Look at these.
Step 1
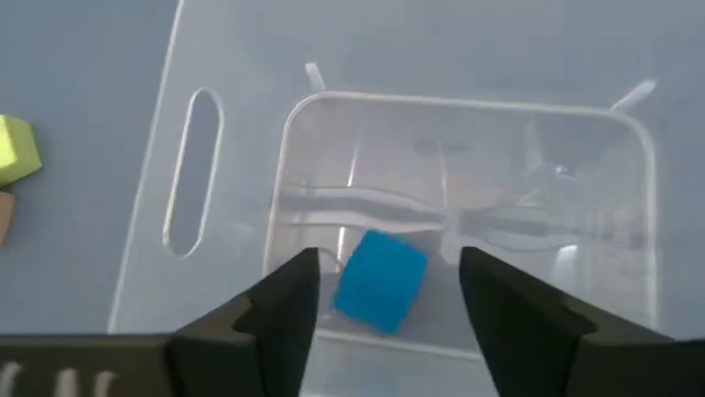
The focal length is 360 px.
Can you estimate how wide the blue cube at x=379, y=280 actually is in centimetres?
3.4 cm
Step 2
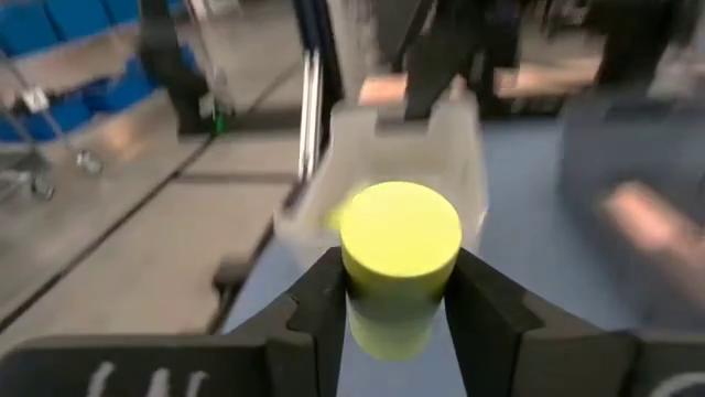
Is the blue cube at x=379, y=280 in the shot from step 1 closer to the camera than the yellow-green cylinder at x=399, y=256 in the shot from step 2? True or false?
false
